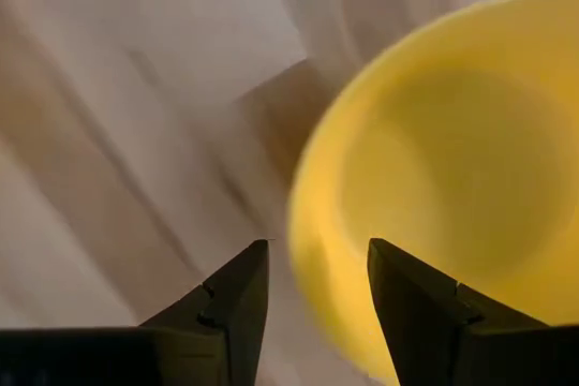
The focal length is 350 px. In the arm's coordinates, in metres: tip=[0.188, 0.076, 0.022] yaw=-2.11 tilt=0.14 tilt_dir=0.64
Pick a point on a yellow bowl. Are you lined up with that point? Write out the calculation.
Yellow bowl: pixel (455, 182)
Spot straight below the gripper: (323, 243)
Gap right in the image ≈ 0.050 m
Gap up in the image ≈ 0.014 m
Image right, in the arm's axes = (cos(yaw), sin(yaw)) = (cos(-2.11), sin(-2.11)) = (-0.513, -0.858)
Image up, in the arm's axes = (-sin(yaw), cos(yaw)) = (0.858, -0.513)
Move = gap right × image right + gap up × image up = 0.050 × (-0.513, -0.858) + 0.014 × (0.858, -0.513) = (-0.014, -0.050) m
Goal = tip + move = (0.188, 0.076) + (-0.014, -0.050) = (0.174, 0.026) m
Distance to move = √((-0.014)² + (-0.050)²) = 0.052 m
Lined up (within 0.02 m)? 0.052 ≥ 0.02, so no
